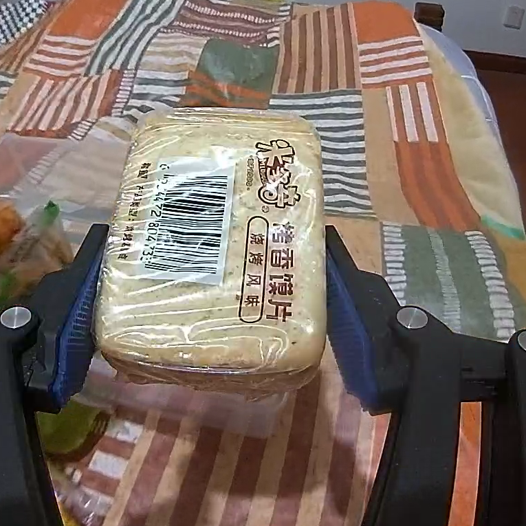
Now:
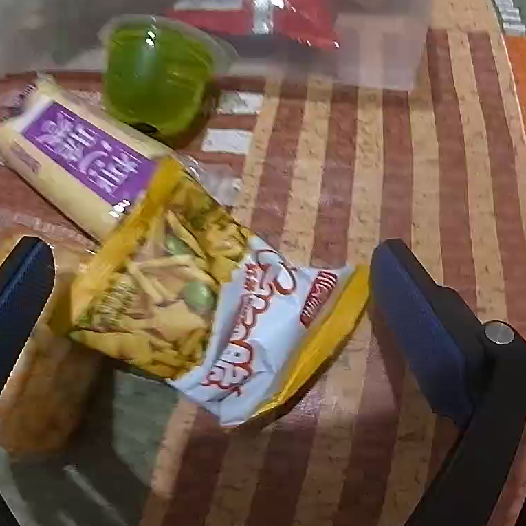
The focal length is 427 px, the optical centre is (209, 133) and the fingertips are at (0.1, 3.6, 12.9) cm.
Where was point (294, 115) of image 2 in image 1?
[164, 449]
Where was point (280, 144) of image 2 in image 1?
[148, 476]
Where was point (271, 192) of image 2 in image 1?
[134, 514]
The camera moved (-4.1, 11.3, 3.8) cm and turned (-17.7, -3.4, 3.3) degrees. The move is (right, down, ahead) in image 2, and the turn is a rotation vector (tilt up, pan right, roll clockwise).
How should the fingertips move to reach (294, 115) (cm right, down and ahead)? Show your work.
In image 1: (164, 449)
Lens distortion: too large to triangulate
Depth ≈ 18.2 cm
Right of the camera = (x - centre x) * depth / focal length = (294 - 209) * 18.2 / 427 = 3.6 cm
Down from the camera = (y - centre y) * depth / focal length = (115 - 133) * 18.2 / 427 = -0.8 cm
From the fingertips = (right, down, depth) - fingertips = (3.6, -0.8, 18.2) - (0.1, 3.6, 12.9) = (3.5, -4.4, 5.3) cm
Between the fingers? no
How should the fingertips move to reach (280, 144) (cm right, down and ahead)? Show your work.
In image 1: (148, 476)
Lens distortion: too large to triangulate
Depth ≈ 17.2 cm
Right of the camera = (x - centre x) * depth / focal length = (280 - 209) * 17.2 / 427 = 2.9 cm
Down from the camera = (y - centre y) * depth / focal length = (144 - 133) * 17.2 / 427 = 0.4 cm
From the fingertips = (right, down, depth) - fingertips = (2.9, 0.4, 17.2) - (0.1, 3.6, 12.9) = (2.8, -3.2, 4.3) cm
Between the fingers? no
